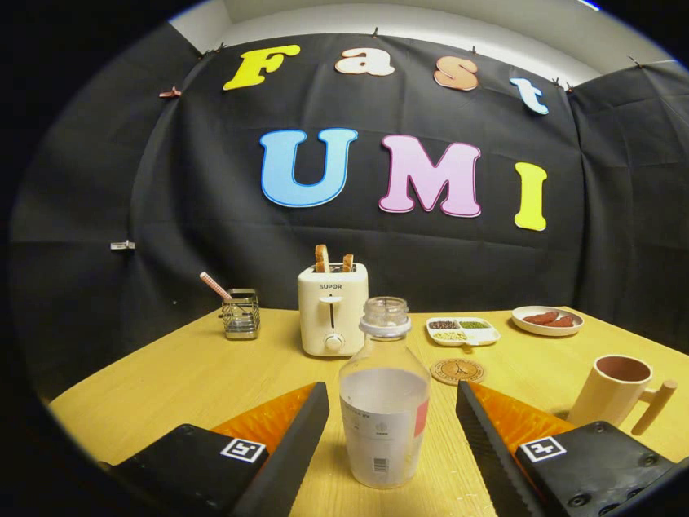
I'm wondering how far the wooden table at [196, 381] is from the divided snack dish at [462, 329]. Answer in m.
0.524 m
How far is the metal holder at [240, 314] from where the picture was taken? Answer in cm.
51.7 cm
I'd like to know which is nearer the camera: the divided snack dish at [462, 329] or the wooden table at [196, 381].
the wooden table
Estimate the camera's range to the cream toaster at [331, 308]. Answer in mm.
417 mm
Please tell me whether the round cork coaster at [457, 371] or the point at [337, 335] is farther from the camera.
the point at [337, 335]
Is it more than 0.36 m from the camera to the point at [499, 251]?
yes
